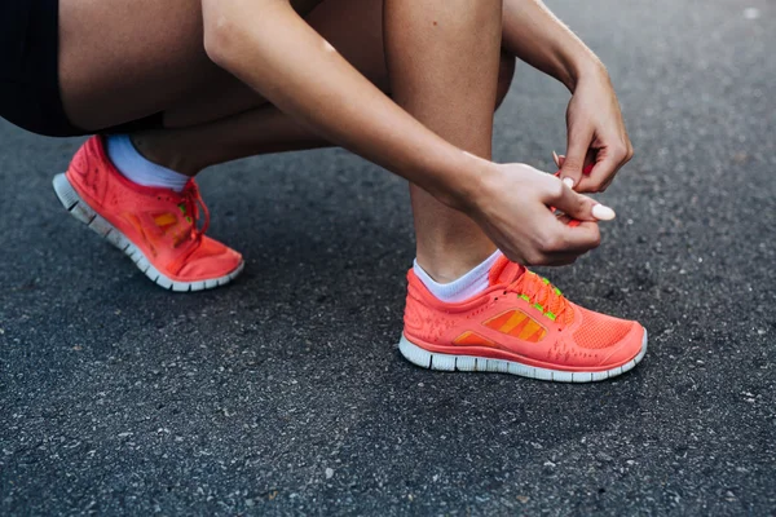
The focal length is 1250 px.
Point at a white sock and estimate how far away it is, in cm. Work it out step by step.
Position in the image: (459, 284)
Edges: (426, 287), (501, 255)
Size in the image = √((501 - 426)² + (287 - 255)²) = 82 px
True size ≈ 8.9 cm
Depth = focal length · true size / size in the image = 1250 · 8.9 / 82 = 135.7 cm
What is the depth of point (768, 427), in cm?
127.5
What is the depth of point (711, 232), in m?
1.70
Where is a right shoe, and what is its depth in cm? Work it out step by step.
Position in the image: (517, 331)
Edges: (406, 318), (644, 347)
Size in the image = √((644 - 406)² + (347 - 318)²) = 240 px
True size ≈ 26.2 cm
Depth = focal length · true size / size in the image = 1250 · 26.2 / 240 = 136.5 cm
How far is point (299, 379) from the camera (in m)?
1.37
